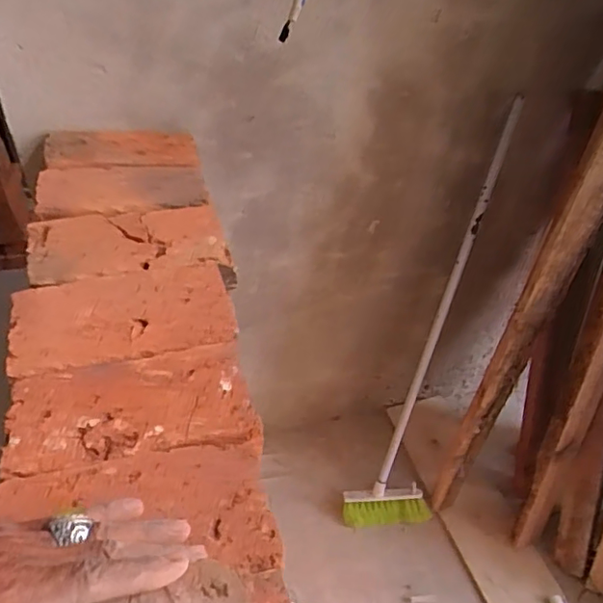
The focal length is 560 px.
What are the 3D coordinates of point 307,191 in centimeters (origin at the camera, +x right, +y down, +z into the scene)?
(1.0, -17.2, 87.6)

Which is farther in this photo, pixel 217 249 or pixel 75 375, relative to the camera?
pixel 217 249

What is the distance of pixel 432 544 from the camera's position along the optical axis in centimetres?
109.5

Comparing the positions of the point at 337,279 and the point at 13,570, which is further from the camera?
the point at 337,279

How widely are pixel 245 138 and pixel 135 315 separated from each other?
395 mm

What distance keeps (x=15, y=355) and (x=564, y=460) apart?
89.2cm

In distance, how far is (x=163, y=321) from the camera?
503 mm

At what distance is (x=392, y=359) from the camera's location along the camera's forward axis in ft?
3.924

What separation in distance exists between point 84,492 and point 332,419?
95.4cm

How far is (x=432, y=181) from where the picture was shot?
3.022 ft

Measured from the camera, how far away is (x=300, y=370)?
1104 mm

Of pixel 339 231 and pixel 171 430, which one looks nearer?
pixel 171 430

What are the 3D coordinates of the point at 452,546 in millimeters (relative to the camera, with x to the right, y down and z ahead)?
(294, 477, 1092)

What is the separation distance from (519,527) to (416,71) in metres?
0.820

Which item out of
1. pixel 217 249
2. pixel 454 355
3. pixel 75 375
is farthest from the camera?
pixel 454 355

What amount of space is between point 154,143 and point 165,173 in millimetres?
84

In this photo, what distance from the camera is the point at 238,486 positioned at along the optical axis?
15.50 inches

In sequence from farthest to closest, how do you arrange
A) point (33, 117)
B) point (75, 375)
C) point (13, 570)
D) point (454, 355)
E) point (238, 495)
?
point (454, 355) > point (33, 117) > point (75, 375) > point (238, 495) > point (13, 570)

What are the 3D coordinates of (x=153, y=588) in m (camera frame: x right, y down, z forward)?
(-0.075, 0.145, 0.284)

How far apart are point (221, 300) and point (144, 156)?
28.2 cm

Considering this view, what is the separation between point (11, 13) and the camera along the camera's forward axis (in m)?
0.628

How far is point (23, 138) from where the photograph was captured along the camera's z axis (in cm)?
70.4

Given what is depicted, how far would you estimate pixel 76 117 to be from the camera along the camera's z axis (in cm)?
70.8
